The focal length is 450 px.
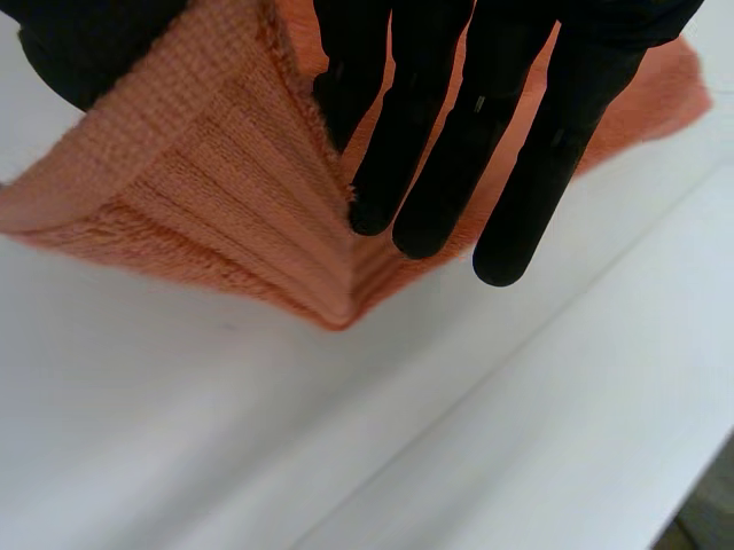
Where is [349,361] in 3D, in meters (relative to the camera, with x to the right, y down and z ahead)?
(-0.005, 0.036, 0.179)

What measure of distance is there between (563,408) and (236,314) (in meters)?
0.160

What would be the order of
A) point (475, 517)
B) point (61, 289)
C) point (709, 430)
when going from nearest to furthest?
point (61, 289) → point (475, 517) → point (709, 430)

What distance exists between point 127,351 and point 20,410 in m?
0.034

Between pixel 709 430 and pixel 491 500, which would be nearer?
pixel 491 500

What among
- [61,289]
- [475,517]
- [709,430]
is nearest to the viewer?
[61,289]

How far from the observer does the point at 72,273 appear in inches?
5.76

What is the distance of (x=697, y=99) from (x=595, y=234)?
13.6 centimetres

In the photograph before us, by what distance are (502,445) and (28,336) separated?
0.188 meters

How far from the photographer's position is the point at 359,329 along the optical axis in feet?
0.597

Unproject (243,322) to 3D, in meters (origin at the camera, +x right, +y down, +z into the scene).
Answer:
(-0.044, 0.019, 0.166)

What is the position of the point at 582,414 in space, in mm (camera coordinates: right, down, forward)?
(108, 70, 221)

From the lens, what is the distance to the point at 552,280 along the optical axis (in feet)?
0.730

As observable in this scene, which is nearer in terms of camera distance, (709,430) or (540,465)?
(540,465)

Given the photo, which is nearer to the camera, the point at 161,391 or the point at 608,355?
the point at 161,391

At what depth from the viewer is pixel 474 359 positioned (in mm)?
201

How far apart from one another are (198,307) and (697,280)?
0.277 meters

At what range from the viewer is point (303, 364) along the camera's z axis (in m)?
0.172

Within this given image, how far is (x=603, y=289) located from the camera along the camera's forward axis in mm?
235

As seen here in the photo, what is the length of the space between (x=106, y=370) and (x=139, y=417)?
0.019 m

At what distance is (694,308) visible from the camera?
0.260m

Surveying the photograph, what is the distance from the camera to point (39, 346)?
142mm

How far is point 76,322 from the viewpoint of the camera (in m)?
0.146
